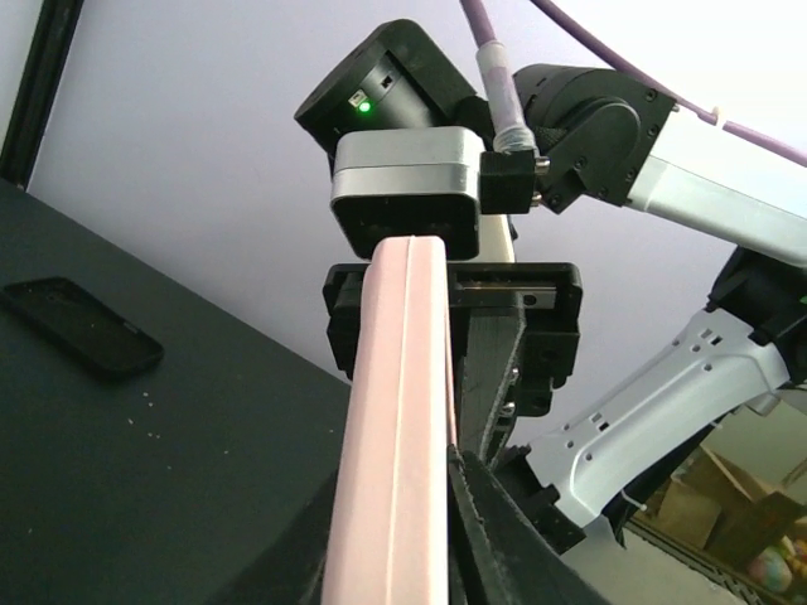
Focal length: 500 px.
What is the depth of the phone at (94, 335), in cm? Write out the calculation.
Physical span: about 15.8 cm
Opposite edges: (20, 282), (144, 370)
Span in pixels = sqrt((144 - 20)^2 + (370 - 282)^2) = 152 px
Depth = focal length * physical span / span in pixels = 500 * 15.8 / 152 = 52.0 cm
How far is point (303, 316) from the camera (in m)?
0.74
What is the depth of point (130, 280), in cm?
61.6
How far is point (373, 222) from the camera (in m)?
0.16
